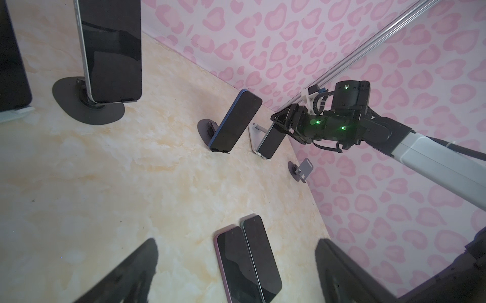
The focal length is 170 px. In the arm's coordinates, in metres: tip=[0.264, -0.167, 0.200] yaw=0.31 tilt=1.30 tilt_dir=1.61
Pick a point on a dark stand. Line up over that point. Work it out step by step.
Dark stand: at (208, 126)
Spot straight below the gripper: (120, 284)
Gap right in the image ≈ 0.080 m
Gap up in the image ≈ 0.312 m
Image right, in the arm's axes = (cos(yaw), sin(yaw)) = (cos(0.31), sin(0.31)) = (0.952, 0.305)
Image up, in the arm's axes = (-sin(yaw), cos(yaw)) = (-0.305, 0.952)
Move = gap right × image right + gap up × image up = 0.080 × (0.952, 0.305) + 0.312 × (-0.305, 0.952) = (-0.019, 0.321) m
New position = tip + move = (0.264, -0.167) + (-0.019, 0.321) = (0.245, 0.154) m
Length of the move = √((-0.019)² + 0.321²) = 0.322 m
Lined up to begin with (within 0.02 m)? 0.322 ≥ 0.02, so no
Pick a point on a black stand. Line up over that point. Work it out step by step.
Black stand: at (90, 112)
Spot straight below the gripper: (120, 284)
Gap right in the image ≈ -0.120 m
Gap up in the image ≈ 0.188 m
Image right, in the arm's axes = (cos(yaw), sin(yaw)) = (cos(0.31), sin(0.31)) = (0.952, 0.305)
Image up, in the arm's axes = (-sin(yaw), cos(yaw)) = (-0.305, 0.952)
Move = gap right × image right + gap up × image up = -0.120 × (0.952, 0.305) + 0.188 × (-0.305, 0.952) = (-0.172, 0.142) m
New position = tip + move = (0.264, -0.167) + (-0.172, 0.142) = (0.092, -0.025) m
Length of the move = √((-0.172)² + 0.142²) = 0.223 m
Lined up to begin with (within 0.02 m)? 0.223 ≥ 0.02, so no
